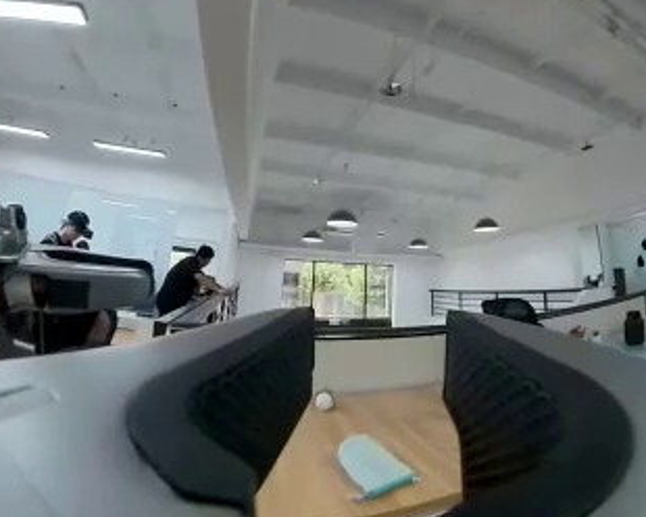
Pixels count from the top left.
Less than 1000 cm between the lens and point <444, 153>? Yes.
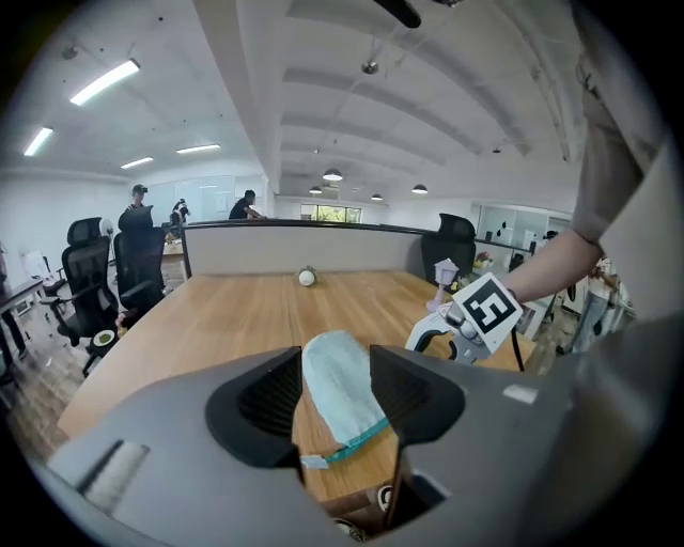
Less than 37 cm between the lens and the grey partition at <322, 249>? No.
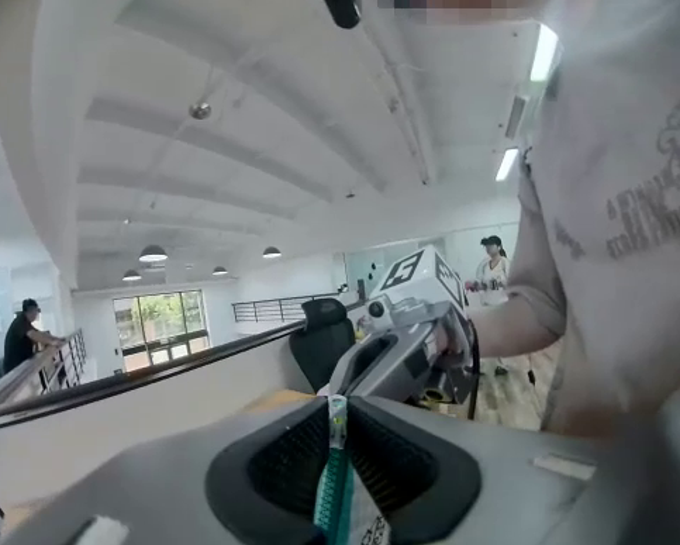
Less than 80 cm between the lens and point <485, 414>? No.
